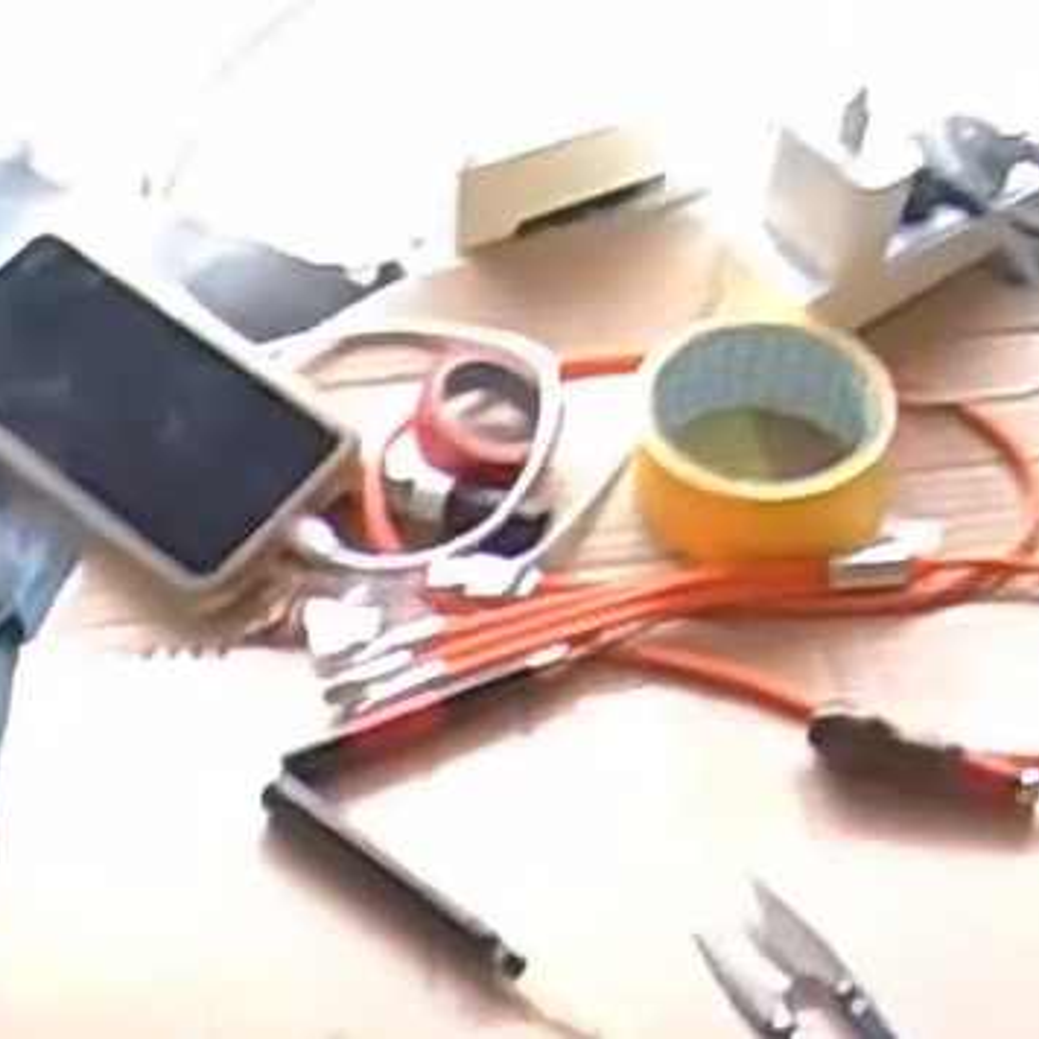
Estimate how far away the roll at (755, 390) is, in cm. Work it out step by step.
Endpoints: (636, 440), (895, 440)
Actual size ≈ 9.1 cm
Size in pixels = 895 - 636 = 259 px
Focal length ≈ 1980 px
Distance = focal length * actual size / size in pixels = 1980 * 9.1 / 259 = 69.6 cm
